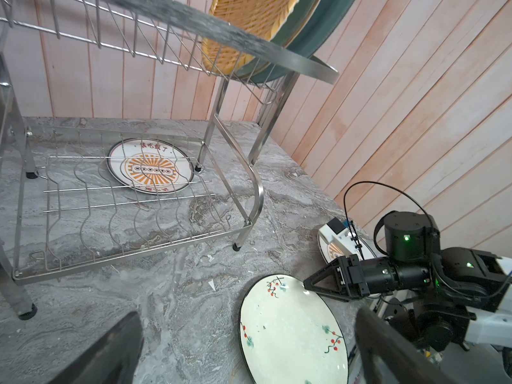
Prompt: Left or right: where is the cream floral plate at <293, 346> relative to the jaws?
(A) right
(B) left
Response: A

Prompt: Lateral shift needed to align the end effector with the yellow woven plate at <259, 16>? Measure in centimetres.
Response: right 1.7 cm

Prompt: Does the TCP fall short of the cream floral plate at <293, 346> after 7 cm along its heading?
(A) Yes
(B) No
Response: A

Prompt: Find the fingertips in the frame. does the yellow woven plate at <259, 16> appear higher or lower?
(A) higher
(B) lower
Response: A

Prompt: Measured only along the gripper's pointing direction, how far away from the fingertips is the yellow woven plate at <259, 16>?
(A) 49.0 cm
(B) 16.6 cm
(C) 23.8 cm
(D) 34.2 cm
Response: C

